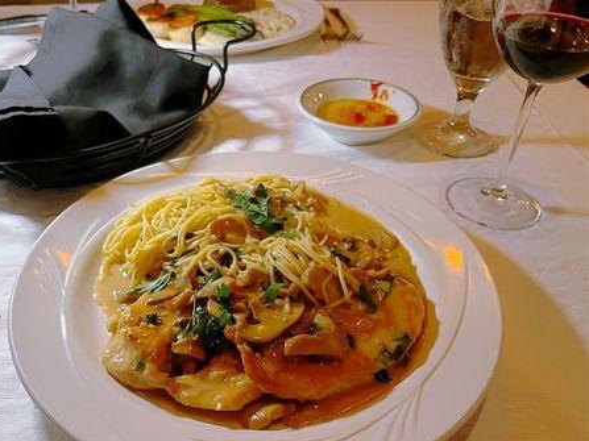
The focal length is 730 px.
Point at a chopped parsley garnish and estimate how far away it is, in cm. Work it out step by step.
Pixel: (257, 208)
Endpoints: (229, 191), (282, 228)
Span in pixels = sqrt((282 - 229)^2 + (228 - 191)^2) = 65 px
Actual span: about 4.5 cm
Distance from the camera = focal length * actual span / span in pixels = 730 * 4.5 / 65 = 50.5 cm
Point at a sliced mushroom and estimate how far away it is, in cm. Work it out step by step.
Pixel: (269, 320)
Endpoints: (239, 333), (303, 306)
Span in pixels = sqrt((303 - 239)^2 + (333 - 306)^2) = 69 px
Actual span: about 4.1 cm
Distance from the camera = focal length * actual span / span in pixels = 730 * 4.1 / 69 = 43.4 cm
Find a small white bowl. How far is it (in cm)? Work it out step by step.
Pixel: (359, 92)
Endpoints: (299, 104), (419, 111)
Span in pixels = sqrt((419 - 299)^2 + (111 - 104)^2) = 120 px
Actual span: about 11.0 cm
Distance from the camera = focal length * actual span / span in pixels = 730 * 11.0 / 120 = 66.9 cm
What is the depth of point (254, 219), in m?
0.504
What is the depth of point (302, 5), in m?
0.909
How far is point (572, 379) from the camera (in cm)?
42.8
